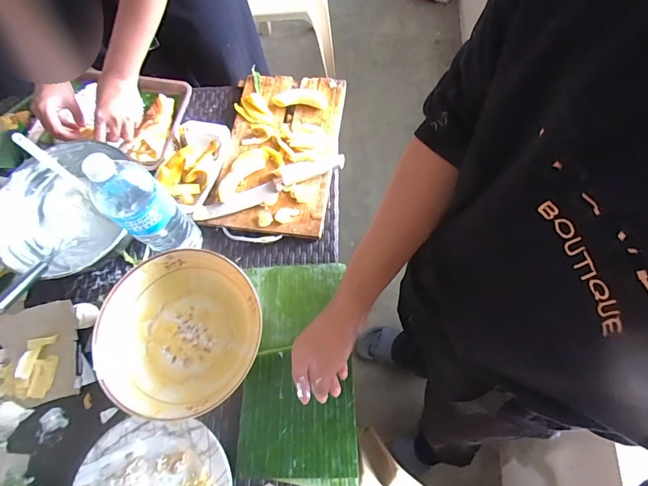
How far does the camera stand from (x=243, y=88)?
30.30 inches

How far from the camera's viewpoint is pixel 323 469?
0.531 metres

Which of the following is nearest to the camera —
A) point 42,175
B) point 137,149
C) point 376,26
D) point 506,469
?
point 42,175

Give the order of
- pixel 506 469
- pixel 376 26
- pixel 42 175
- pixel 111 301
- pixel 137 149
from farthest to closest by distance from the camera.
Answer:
pixel 376 26
pixel 506 469
pixel 137 149
pixel 42 175
pixel 111 301

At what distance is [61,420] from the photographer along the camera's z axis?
0.572 metres

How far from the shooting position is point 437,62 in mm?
1636

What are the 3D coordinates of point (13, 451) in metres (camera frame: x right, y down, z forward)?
(-0.451, 0.303, 0.555)

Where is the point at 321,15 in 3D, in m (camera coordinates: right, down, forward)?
(-0.008, -0.806, 1.355)

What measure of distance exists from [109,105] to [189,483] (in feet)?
1.976

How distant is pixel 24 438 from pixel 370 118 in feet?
4.593

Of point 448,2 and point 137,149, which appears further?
point 448,2

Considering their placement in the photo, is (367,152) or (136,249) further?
(367,152)

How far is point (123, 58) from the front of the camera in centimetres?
64.6

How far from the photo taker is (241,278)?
59.0 cm

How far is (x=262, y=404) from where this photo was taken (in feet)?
1.864

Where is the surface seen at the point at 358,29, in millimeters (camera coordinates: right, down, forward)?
(151, -934, 1673)

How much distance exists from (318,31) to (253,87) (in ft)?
2.700

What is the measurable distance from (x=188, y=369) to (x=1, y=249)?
1.103 feet

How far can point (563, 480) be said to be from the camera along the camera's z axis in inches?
29.28

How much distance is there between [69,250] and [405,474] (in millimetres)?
771

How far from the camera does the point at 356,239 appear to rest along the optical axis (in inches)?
55.40

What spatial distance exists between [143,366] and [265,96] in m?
0.530

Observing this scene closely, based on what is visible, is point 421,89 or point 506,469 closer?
point 506,469
